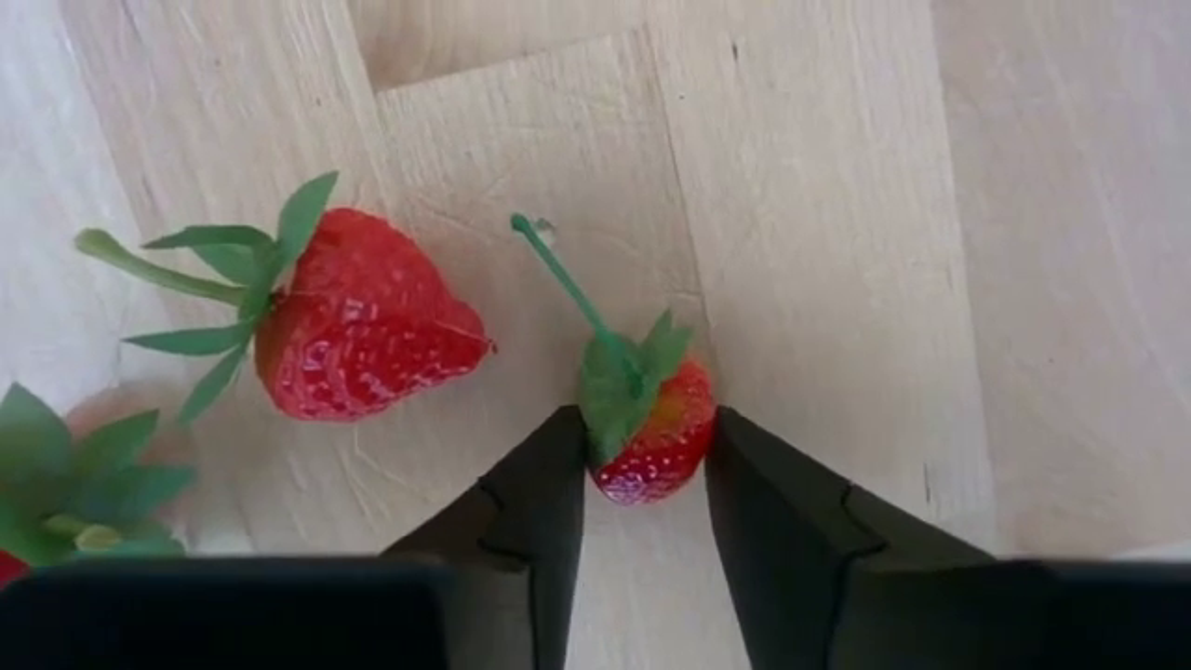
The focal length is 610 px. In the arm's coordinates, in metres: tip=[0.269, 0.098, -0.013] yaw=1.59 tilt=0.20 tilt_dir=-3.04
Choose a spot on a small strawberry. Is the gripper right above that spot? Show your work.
Small strawberry: at (648, 427)
Spot straight below the gripper: (650, 435)
Offset right in the image ≈ -0.001 m
Offset up in the image ≈ 0.006 m
Image right, in the arm's axes = (cos(yaw), sin(yaw)) = (cos(1.59), sin(1.59)) = (-0.019, 1.000)
Image up, in the arm's axes = (-sin(yaw), cos(yaw)) = (-1.000, -0.019)
Move = offset right × image right + offset up × image up = -0.001 × (-0.019, 1.000) + 0.006 × (-1.000, -0.019) = (-0.006, -0.001) m
Goal = tip + move = (0.269, 0.098) + (-0.006, -0.001) = (0.263, 0.097) m
Length of the move = √((-0.006)² + (-0.001)²) = 0.006 m
Lined up (within 0.02 m)? 0.006 < 0.02, so yes
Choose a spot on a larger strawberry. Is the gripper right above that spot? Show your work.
Larger strawberry: at (363, 326)
Spot straight below the gripper: (650, 435)
Offset right in the image ≈ -0.041 m
Offset up in the image ≈ 0.023 m
Image right, in the arm's axes = (cos(yaw), sin(yaw)) = (cos(1.59), sin(1.59)) = (-0.019, 1.000)
Image up, in the arm's axes = (-sin(yaw), cos(yaw)) = (-1.000, -0.019)
Move = offset right × image right + offset up × image up = -0.041 × (-0.019, 1.000) + 0.023 × (-1.000, -0.019) = (-0.022, -0.041) m
Goal = tip + move = (0.269, 0.098) + (-0.022, -0.041) = (0.247, 0.057) m
Length of the move = √((-0.022)² + (-0.041)²) = 0.047 m
Lined up (within 0.02 m)? 0.047 ≥ 0.02, so no
